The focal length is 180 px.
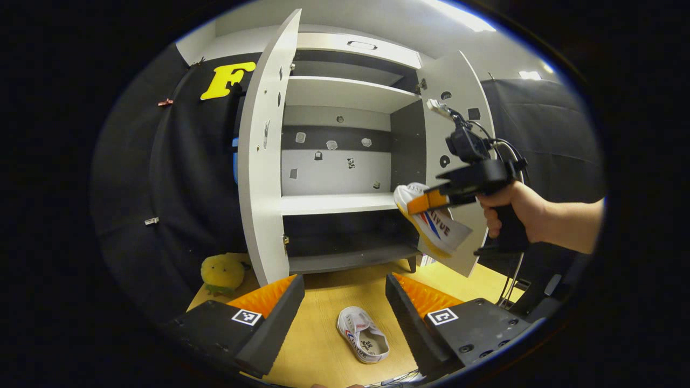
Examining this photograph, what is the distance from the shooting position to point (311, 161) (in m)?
0.693

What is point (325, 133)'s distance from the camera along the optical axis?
0.689 m

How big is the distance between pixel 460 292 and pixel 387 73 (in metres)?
1.008

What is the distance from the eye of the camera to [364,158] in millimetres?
755

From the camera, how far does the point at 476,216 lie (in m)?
0.335

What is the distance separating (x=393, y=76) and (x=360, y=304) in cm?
100.0

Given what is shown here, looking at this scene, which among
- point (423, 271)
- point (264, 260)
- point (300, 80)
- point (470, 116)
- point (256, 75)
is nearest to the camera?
point (256, 75)

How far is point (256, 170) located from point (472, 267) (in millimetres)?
530

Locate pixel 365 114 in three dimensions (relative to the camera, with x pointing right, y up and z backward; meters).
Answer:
(0.098, 0.428, -0.722)

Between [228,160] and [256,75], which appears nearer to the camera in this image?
[256,75]

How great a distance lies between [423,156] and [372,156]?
268 millimetres

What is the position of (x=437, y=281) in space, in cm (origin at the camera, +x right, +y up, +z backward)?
(34.0, -35.9, -49.1)

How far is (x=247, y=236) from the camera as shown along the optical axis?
0.184 meters

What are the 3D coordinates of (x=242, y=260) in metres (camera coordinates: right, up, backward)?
(-0.450, -0.327, -0.614)

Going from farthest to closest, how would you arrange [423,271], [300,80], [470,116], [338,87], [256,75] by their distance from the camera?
[423,271] > [338,87] > [300,80] > [470,116] > [256,75]

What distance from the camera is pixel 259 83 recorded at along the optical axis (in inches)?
5.86

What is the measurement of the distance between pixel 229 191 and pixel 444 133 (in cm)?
91.2

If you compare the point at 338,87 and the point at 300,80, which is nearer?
the point at 300,80

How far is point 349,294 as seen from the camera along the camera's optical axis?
468 millimetres

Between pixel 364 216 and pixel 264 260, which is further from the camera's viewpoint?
pixel 364 216

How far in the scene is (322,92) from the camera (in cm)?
52.2

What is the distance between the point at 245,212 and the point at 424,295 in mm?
201

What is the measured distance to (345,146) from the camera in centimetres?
72.2
